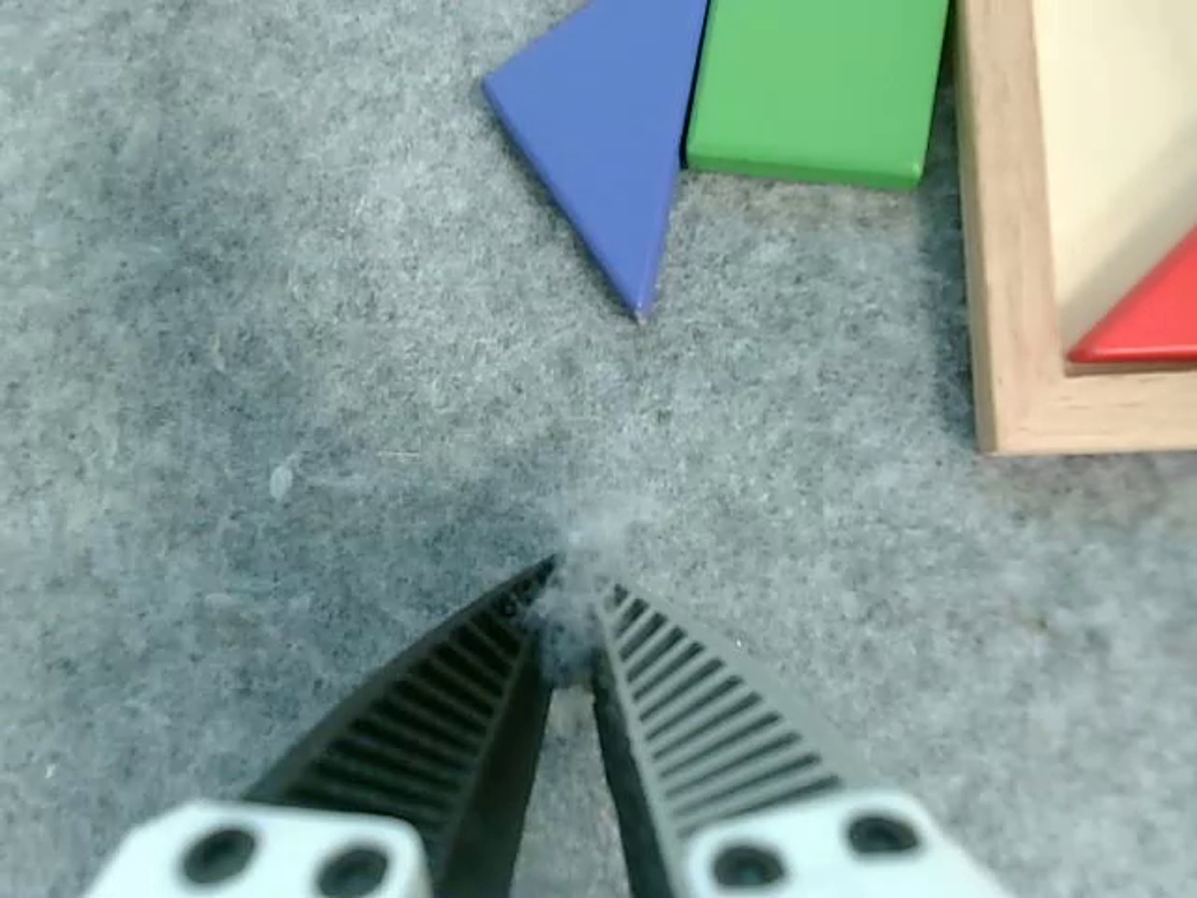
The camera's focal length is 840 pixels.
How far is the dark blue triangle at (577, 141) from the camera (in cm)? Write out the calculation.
Real size ≈ 2.9 cm
Endpoints: (503, 129), (680, 159)
Size in pixels = √((680 − 503)² + (159 − 129)²) = 180 px
Depth = focal length × real size ÷ size in pixels = 840 × 2.9 ÷ 180 = 13.5 cm
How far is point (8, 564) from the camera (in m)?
0.156
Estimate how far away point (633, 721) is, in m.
0.093
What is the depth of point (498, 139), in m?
0.145
